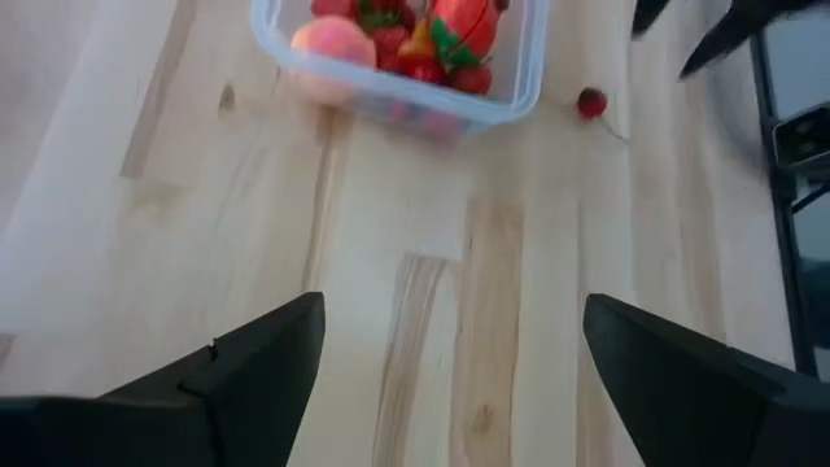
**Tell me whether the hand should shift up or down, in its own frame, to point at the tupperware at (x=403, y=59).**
Move up.

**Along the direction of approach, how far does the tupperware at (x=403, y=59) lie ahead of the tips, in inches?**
Something like 7.9 inches.

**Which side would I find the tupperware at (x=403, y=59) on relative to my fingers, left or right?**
For the tupperware at (x=403, y=59), it's left.

